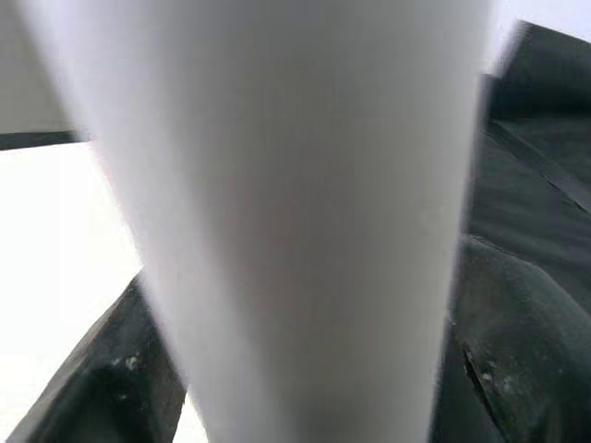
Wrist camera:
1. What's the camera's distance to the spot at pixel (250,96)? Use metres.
0.062 metres
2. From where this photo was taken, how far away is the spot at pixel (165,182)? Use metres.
0.075 metres
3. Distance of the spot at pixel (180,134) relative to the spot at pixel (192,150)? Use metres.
0.004 metres
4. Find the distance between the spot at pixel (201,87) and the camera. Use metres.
0.063 metres
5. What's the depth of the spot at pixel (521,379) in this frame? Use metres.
0.064 metres
